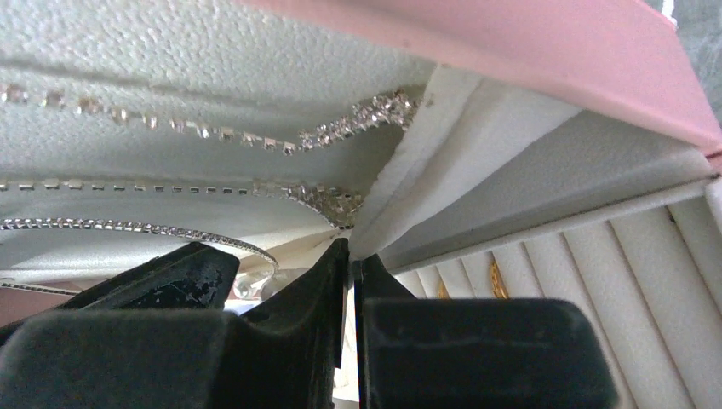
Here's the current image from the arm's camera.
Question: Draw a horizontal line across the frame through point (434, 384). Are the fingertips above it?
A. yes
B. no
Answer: A. yes

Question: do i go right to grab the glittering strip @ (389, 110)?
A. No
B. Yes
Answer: B. Yes

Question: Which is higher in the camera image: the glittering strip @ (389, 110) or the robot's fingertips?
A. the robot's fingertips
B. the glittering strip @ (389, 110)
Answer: B. the glittering strip @ (389, 110)

